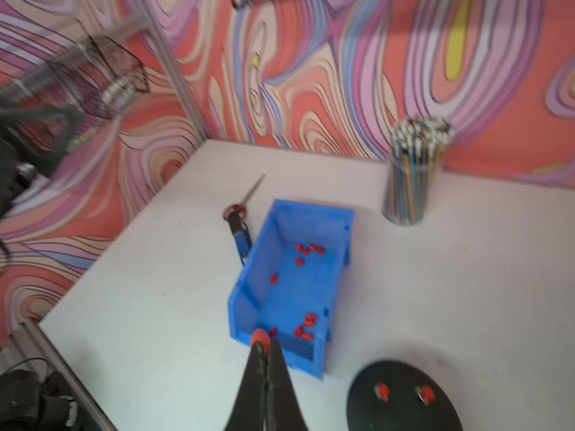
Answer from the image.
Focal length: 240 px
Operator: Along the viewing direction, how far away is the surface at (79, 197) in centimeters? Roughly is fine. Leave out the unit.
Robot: 61
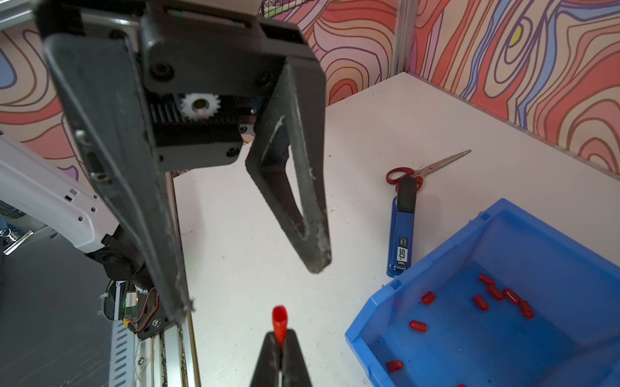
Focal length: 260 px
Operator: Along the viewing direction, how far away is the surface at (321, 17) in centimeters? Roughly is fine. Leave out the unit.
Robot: 62
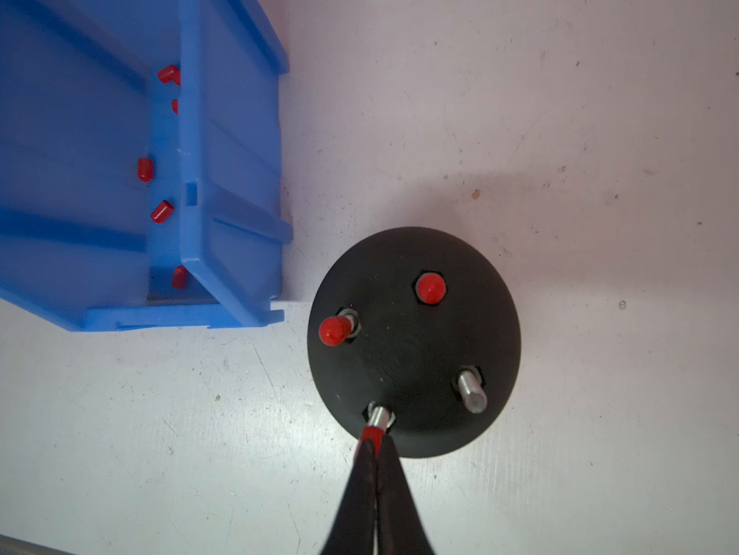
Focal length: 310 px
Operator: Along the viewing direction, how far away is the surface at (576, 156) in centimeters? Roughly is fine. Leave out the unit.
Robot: 23
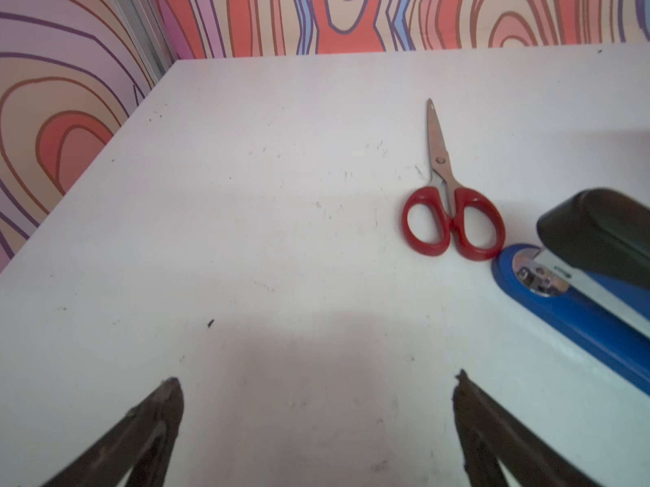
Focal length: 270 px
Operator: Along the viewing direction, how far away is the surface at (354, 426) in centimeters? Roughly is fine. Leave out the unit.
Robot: 13
